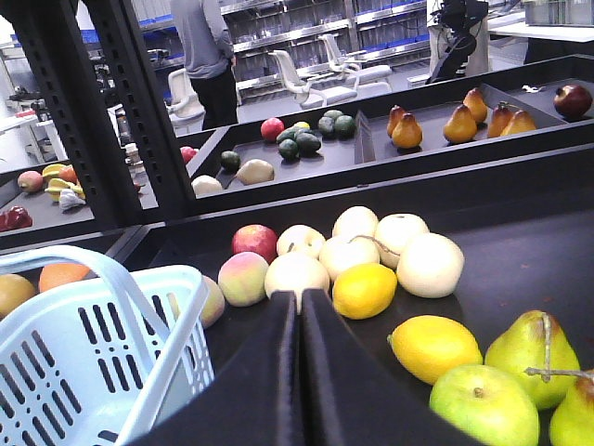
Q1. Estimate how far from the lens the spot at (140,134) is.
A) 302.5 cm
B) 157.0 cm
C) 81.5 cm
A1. C) 81.5 cm

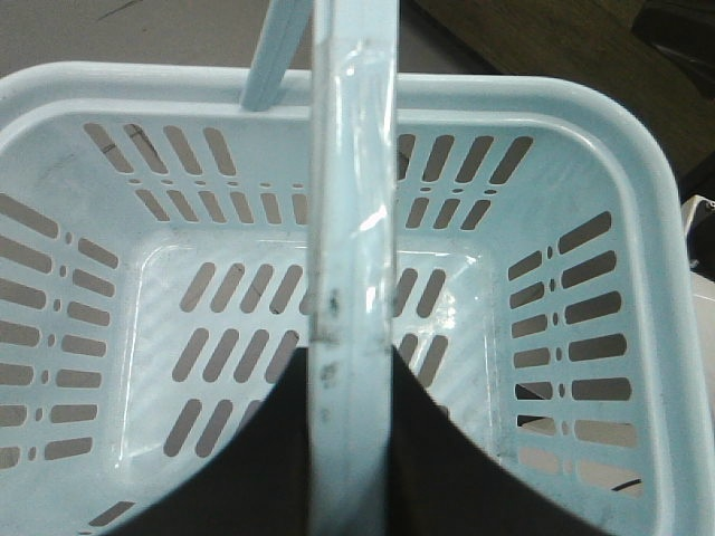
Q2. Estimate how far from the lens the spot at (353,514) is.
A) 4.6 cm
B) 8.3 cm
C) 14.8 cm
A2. B) 8.3 cm

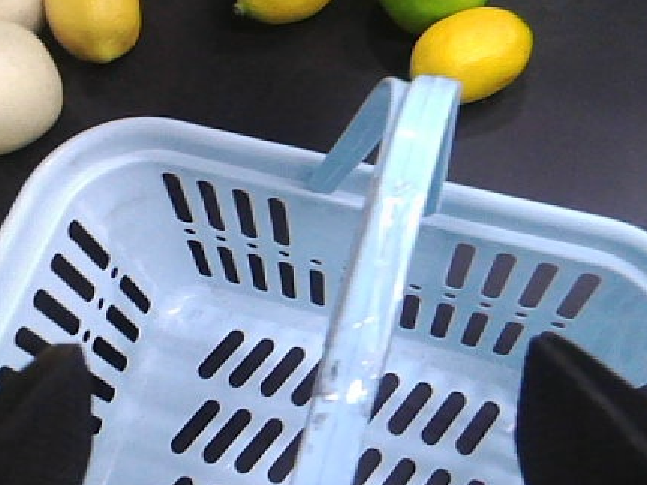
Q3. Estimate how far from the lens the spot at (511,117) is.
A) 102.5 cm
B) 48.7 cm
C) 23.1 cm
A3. B) 48.7 cm

